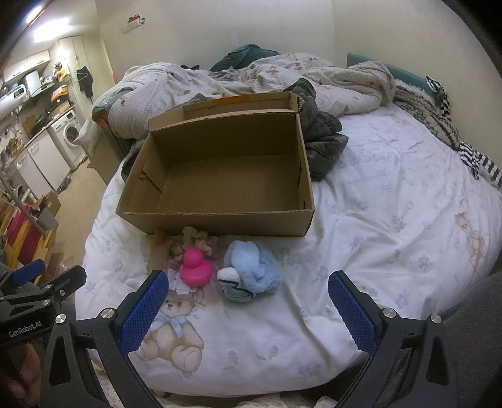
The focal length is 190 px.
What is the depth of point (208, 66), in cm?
125.9
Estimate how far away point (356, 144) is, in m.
0.425
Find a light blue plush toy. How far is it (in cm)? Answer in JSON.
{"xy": [250, 271], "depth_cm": 20.2}
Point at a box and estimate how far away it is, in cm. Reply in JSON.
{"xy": [223, 166], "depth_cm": 38.1}
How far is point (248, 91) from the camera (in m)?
0.547
